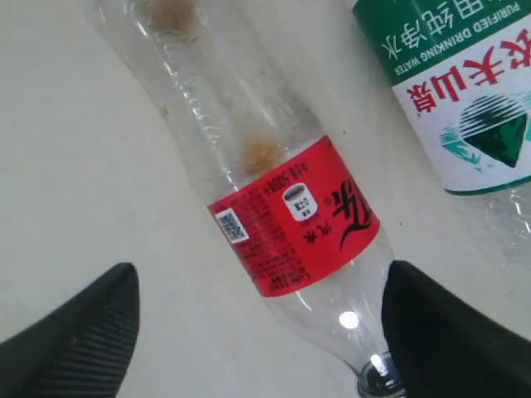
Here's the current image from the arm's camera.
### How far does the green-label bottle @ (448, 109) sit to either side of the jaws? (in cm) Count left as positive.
-7

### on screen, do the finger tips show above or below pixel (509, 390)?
above

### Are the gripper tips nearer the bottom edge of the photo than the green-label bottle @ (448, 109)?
yes

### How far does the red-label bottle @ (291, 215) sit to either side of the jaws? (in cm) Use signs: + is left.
-1

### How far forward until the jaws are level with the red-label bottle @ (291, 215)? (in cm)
4

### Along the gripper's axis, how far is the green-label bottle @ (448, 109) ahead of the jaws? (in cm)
6

